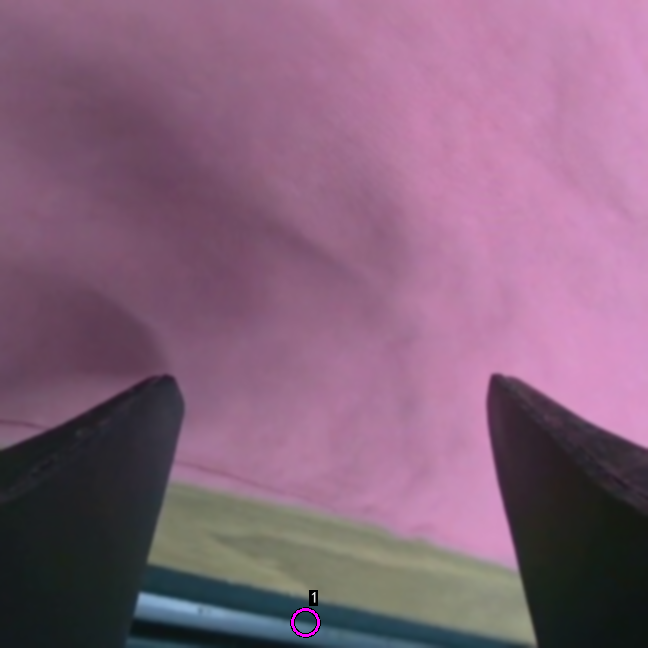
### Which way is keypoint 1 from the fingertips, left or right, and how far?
Left 1.3 cm.

